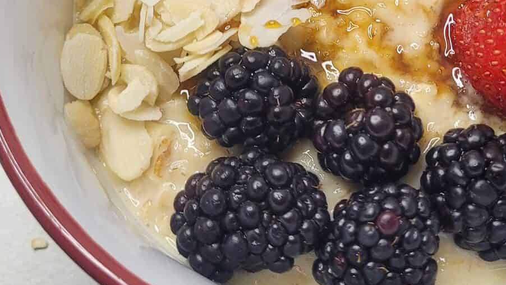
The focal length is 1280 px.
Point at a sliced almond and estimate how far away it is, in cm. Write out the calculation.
Position in the image: (124, 145)
Opposite edges: (107, 109), (138, 177)
Span in pixels = sqrt((138 - 107)^2 + (177 - 109)^2) = 75 px
Physical span: about 1.5 cm
Depth = focal length * physical span / span in pixels = 1280 * 1.5 / 75 = 25.6 cm
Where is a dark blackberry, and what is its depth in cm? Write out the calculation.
Position in the image: (249, 215)
Opposite edges: (173, 230), (325, 199)
Span in pixels = sqrt((325 - 173)^2 + (230 - 199)^2) = 155 px
Physical span: about 2.8 cm
Depth = focal length * physical span / span in pixels = 1280 * 2.8 / 155 = 23.1 cm
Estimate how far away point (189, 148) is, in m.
0.256
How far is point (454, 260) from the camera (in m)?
0.250
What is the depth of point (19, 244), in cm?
27.6
